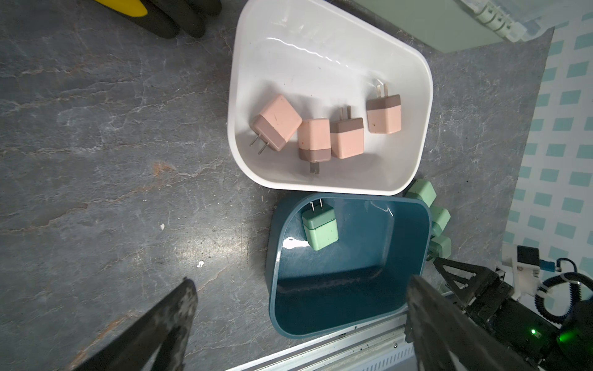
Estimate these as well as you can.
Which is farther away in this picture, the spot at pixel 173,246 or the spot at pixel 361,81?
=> The spot at pixel 361,81
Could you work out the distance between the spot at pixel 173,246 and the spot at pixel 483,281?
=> 45.9 cm
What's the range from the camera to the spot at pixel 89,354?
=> 21.4 cm
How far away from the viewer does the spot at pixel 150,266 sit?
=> 22.3 cm
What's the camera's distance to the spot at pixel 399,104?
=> 27.9 cm
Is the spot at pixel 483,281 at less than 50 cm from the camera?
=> Yep
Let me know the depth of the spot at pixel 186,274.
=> 24.0 cm
